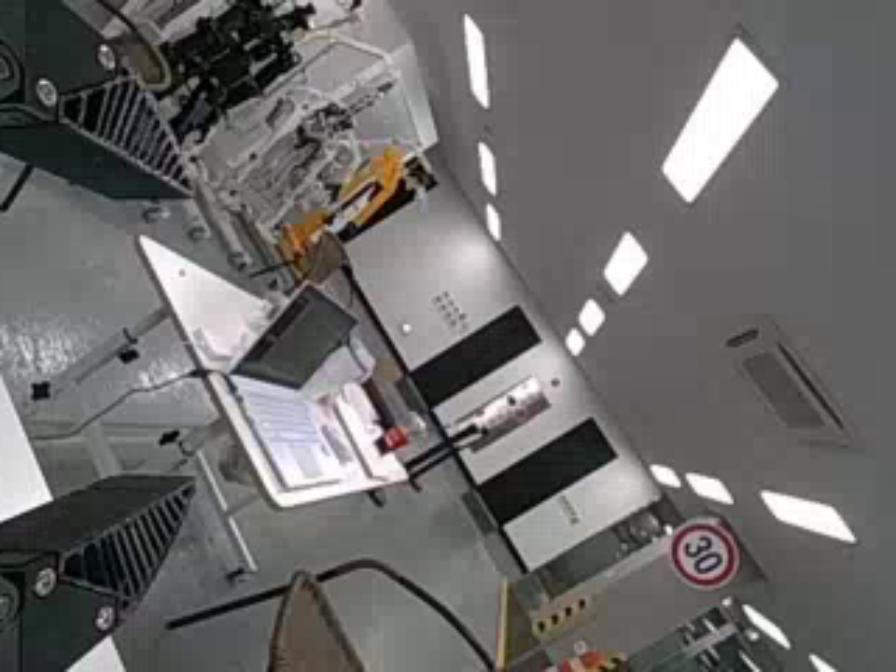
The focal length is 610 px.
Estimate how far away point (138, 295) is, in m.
2.81
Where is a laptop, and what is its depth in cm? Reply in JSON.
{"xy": [306, 334], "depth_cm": 128.6}
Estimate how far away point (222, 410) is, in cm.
104.9
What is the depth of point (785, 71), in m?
2.33
